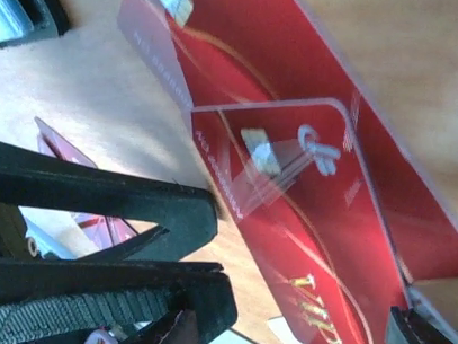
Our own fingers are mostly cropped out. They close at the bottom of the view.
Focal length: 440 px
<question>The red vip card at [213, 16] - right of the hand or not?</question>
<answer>no</answer>
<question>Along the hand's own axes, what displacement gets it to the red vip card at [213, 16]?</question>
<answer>left: 1.5 cm; up: 6.3 cm; forward: 1.8 cm</answer>
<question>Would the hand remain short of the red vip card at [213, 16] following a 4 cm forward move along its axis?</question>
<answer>no</answer>
